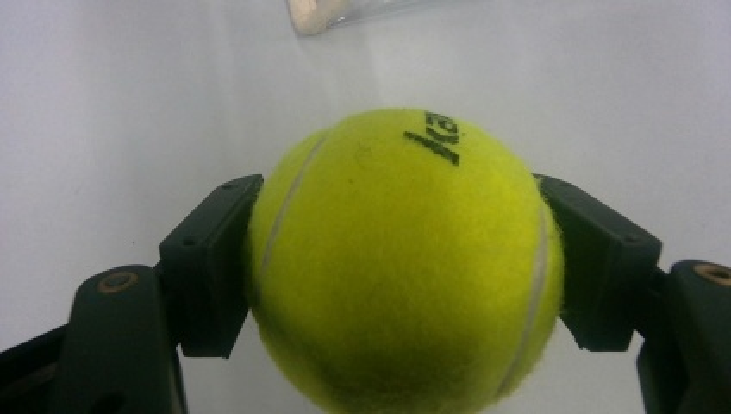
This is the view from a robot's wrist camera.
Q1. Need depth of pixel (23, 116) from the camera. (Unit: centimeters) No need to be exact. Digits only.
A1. 14

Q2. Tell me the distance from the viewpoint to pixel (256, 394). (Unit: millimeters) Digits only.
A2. 140

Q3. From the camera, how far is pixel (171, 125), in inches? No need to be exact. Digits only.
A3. 6

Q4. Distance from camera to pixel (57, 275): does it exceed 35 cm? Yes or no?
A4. No

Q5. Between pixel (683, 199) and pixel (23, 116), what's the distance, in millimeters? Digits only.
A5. 254

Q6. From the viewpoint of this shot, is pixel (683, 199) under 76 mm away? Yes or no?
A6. No

